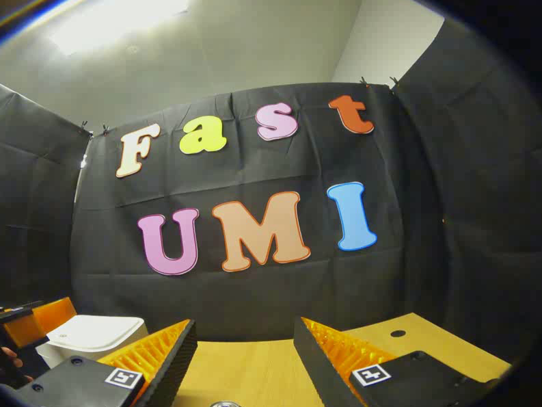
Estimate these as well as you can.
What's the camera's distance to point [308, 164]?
1148 mm.

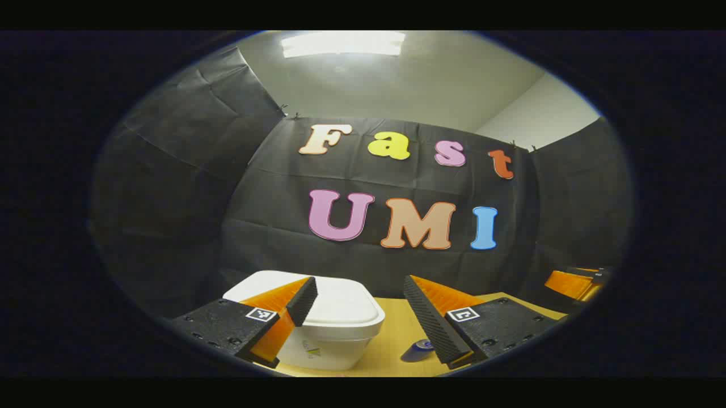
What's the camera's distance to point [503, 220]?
762 mm.

